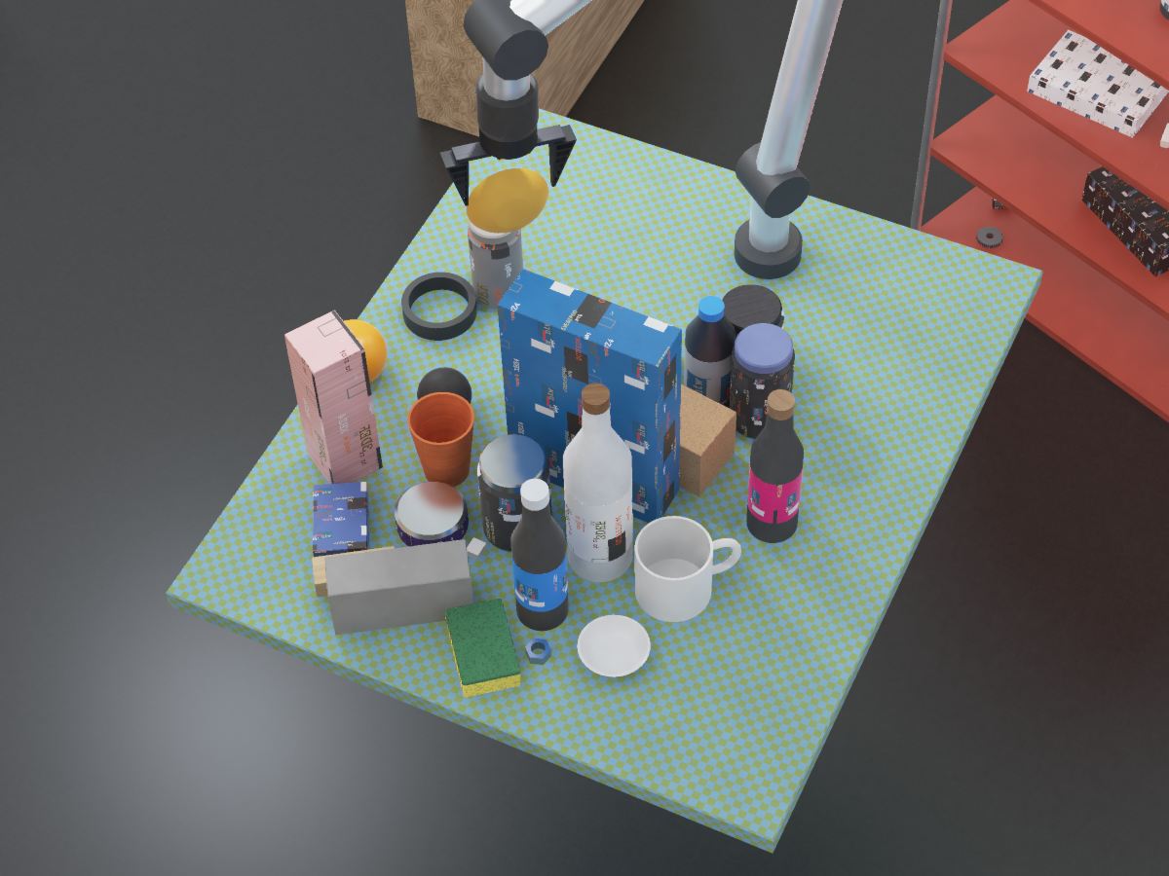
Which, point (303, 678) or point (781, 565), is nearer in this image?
point (781, 565)

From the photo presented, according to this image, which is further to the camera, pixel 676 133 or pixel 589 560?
pixel 676 133

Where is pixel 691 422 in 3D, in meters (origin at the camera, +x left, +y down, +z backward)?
(-0.125, -0.018, -2.668)

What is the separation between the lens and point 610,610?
2.608 metres

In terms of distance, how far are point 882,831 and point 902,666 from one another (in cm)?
29.0

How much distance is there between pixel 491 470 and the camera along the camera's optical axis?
2.570m

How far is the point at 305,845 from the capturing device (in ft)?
11.009

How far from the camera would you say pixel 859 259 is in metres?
2.928

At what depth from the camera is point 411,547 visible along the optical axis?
8.427ft

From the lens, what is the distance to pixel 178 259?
4.072 metres

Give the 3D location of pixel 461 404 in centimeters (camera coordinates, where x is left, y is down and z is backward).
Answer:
(14.5, -4.0, -267.9)

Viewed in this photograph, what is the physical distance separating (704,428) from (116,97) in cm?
205.9

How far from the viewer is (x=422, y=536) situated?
103.79 inches

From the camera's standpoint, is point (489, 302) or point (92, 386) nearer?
point (489, 302)

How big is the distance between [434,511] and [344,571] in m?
0.155

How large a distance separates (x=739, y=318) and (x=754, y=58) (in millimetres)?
1731

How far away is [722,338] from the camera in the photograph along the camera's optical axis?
105.50 inches
